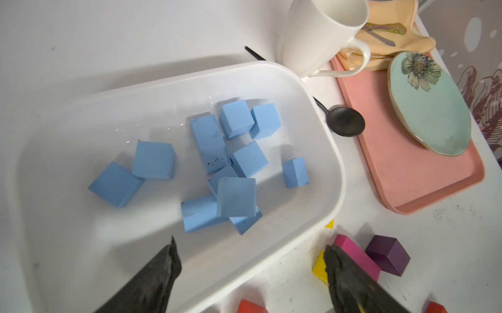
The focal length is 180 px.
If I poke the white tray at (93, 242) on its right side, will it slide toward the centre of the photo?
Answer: No.
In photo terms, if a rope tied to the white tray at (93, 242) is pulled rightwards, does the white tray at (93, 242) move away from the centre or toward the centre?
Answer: Toward the centre.
